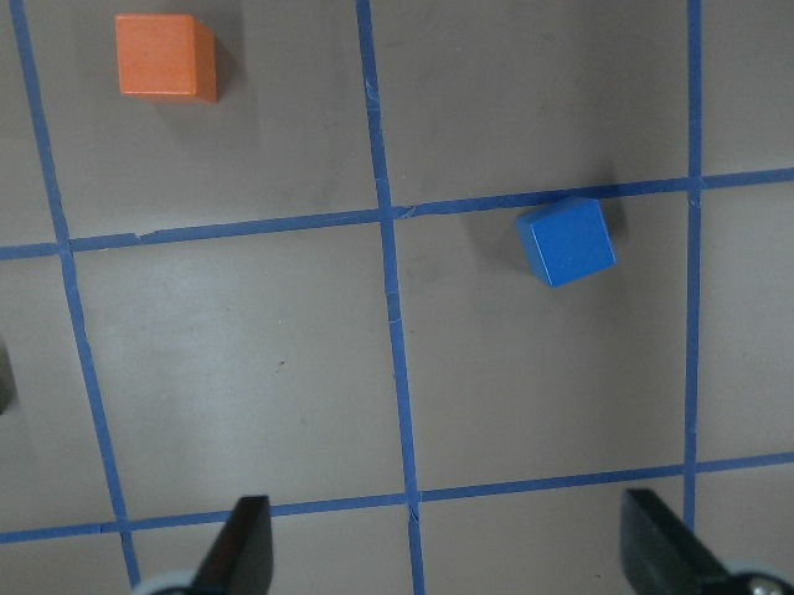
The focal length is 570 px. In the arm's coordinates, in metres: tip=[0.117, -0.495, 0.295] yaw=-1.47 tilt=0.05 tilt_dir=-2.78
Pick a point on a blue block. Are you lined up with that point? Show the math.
Blue block: pixel (566, 242)
Going straight down, the gripper lands at: (411, 318)
Error right in the image ≈ 0.106 m
Error up in the image ≈ 0.061 m
Image right, in the arm's axes = (cos(yaw), sin(yaw)) = (cos(-1.47), sin(-1.47)) = (0.101, -0.995)
Image up, in the arm's axes = (-sin(yaw), cos(yaw)) = (0.995, 0.101)
Move = error right × image right + error up × image up = 0.106 × (0.101, -0.995) + 0.061 × (0.995, 0.101) = (0.071, -0.099) m
Goal = tip + move = (0.117, -0.495) + (0.071, -0.099) = (0.188, -0.594) m
Distance to move = √(0.071² + (-0.099)²) = 0.122 m
Lined up (within 0.02 m)? 0.122 ≥ 0.02, so no
